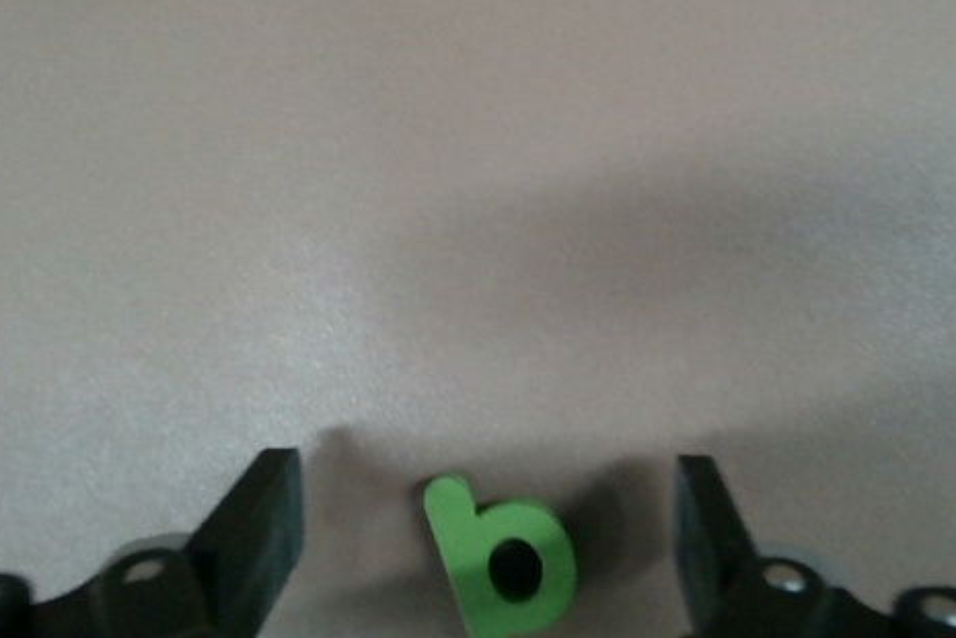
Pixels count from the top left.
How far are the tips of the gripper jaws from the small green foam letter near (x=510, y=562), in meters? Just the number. 0.012
